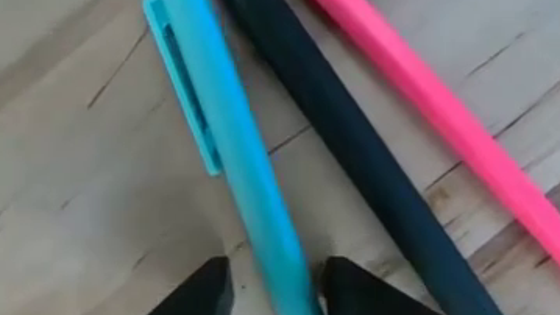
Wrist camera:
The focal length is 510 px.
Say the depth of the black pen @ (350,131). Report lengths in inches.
The z-distance from the camera to the black pen @ (350,131) is 3.6 inches.

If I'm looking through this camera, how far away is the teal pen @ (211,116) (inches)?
Looking through the camera, the teal pen @ (211,116) is about 3.5 inches away.

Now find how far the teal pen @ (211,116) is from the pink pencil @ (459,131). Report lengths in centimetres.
The vector from the pink pencil @ (459,131) to the teal pen @ (211,116) has a length of 4.4 centimetres.

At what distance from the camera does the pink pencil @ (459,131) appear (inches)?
The estimated depth of the pink pencil @ (459,131) from the camera is 3.7 inches.

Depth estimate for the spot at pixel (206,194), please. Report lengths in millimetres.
The camera is separated from the spot at pixel (206,194) by 94 millimetres.

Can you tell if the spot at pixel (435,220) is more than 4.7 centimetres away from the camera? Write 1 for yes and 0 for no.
1

